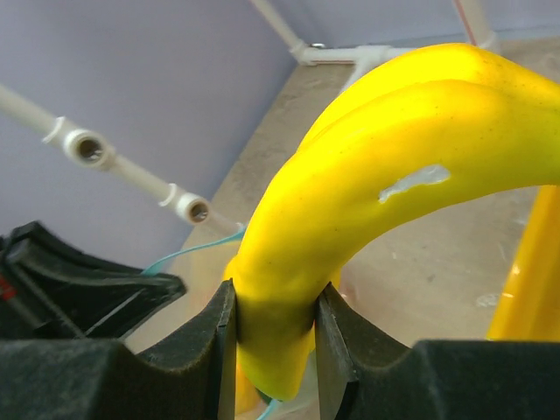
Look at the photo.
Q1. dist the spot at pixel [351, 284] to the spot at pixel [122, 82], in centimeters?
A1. 50.0 centimeters

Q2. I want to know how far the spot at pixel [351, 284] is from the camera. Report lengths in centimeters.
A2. 46.6 centimeters

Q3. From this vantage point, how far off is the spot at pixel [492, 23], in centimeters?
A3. 52.2 centimeters

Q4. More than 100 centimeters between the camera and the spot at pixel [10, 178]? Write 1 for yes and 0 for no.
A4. 0

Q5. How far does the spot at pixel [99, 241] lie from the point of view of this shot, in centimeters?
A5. 68.9 centimeters

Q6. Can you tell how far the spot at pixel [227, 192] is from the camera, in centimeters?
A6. 72.9 centimeters

